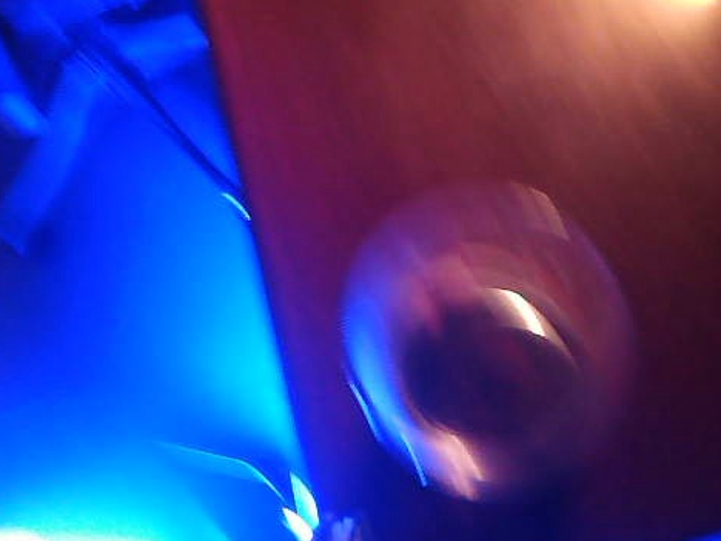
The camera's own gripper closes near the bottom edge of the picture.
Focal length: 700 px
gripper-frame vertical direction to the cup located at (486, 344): down
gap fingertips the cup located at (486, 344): 19 centimeters
